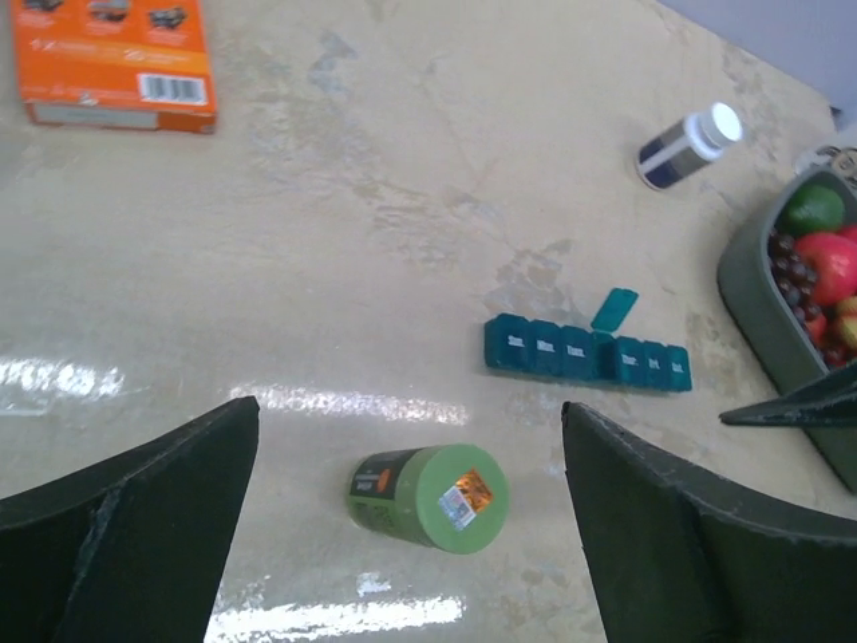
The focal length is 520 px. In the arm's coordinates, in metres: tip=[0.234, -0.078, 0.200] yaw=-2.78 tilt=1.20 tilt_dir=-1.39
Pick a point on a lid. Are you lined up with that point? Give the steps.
Lid: pixel (620, 300)
Spot straight below the gripper: (286, 455)
Offset right in the picture ≈ 0.236 m
Offset up in the picture ≈ 0.123 m
Picture right, in the arm's axes = (cos(yaw), sin(yaw)) = (cos(-2.78), sin(-2.78)) = (-0.935, -0.354)
Picture up, in the arm's axes = (-sin(yaw), cos(yaw)) = (0.354, -0.935)
Move = offset right × picture right + offset up × picture up = 0.236 × (-0.935, -0.354) + 0.123 × (0.354, -0.935) = (-0.177, -0.199) m
Target = tip + move = (0.234, -0.078) + (-0.177, -0.199) = (0.057, -0.277) m
Length of the move = √((-0.177)² + (-0.199)²) = 0.266 m
Lined up (within 0.02 m)? 0.266 ≥ 0.02, so no
